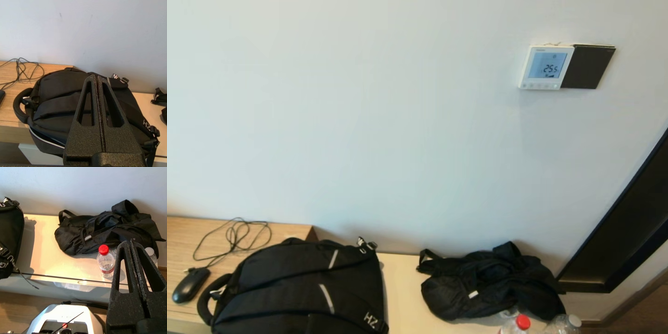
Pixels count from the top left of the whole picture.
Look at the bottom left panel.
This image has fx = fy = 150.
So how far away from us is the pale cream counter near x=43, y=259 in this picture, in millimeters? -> 771 mm
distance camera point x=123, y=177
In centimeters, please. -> 58.1 cm
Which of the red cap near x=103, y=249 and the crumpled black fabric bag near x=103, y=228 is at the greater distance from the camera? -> The crumpled black fabric bag
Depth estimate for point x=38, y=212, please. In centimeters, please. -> 92.2 cm
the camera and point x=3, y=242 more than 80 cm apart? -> No
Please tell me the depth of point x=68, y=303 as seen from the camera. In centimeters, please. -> 116.9 cm
